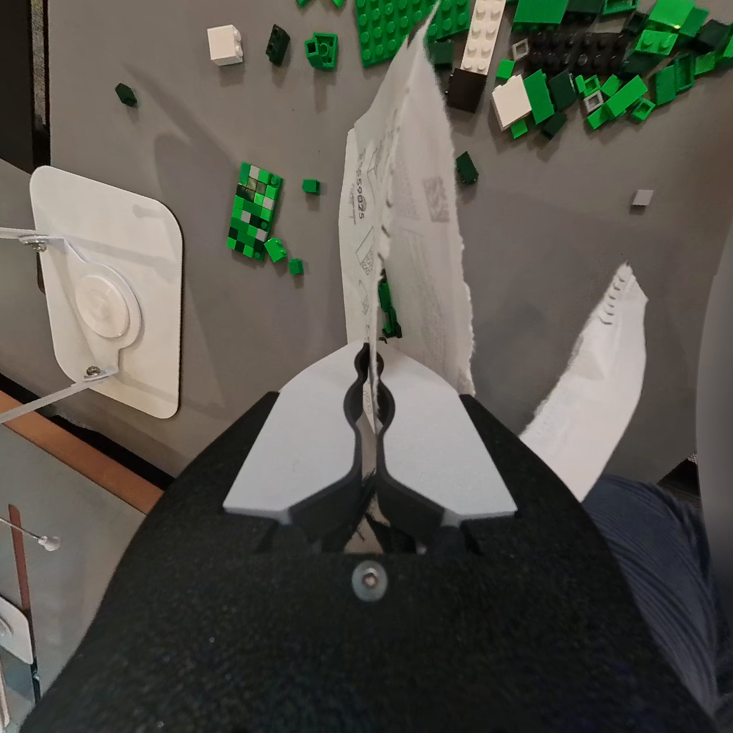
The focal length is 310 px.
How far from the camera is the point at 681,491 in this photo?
0.819ft

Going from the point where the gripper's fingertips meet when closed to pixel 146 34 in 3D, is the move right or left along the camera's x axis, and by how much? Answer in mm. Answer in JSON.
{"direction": "left", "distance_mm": 160}

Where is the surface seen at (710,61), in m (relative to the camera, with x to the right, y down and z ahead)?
(0.174, -0.154, 0.155)

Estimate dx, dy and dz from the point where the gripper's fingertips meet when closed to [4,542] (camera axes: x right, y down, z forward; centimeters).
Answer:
(-55.7, 28.0, 32.8)

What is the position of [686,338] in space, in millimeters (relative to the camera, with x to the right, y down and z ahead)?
(208, -18, 200)

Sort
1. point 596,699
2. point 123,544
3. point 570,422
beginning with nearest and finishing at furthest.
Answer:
point 596,699, point 570,422, point 123,544

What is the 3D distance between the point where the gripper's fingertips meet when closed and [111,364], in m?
0.34

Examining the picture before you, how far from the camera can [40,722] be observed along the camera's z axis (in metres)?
0.04

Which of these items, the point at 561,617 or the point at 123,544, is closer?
the point at 561,617

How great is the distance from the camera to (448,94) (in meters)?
0.18

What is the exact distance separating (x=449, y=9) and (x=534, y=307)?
17.9 cm

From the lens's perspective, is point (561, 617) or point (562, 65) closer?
point (561, 617)

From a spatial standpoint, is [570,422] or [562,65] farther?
[562,65]

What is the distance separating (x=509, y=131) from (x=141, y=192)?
29.3cm

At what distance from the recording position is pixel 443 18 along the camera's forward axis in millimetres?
174

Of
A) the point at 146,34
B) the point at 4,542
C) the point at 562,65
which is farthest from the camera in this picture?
the point at 4,542

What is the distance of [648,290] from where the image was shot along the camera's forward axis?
0.646 ft

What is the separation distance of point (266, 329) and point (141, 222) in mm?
143

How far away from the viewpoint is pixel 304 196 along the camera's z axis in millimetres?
233

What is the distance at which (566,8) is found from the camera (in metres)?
0.16

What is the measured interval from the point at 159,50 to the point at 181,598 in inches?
13.49

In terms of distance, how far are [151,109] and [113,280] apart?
150 millimetres

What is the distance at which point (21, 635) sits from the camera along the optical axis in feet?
1.93

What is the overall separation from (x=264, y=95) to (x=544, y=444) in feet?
0.93

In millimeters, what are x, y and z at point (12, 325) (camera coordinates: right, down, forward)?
(-423, -49, 367)

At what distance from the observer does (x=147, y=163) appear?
256 millimetres

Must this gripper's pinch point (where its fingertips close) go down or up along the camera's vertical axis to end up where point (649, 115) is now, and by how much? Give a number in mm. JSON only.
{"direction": "up", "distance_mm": 130}
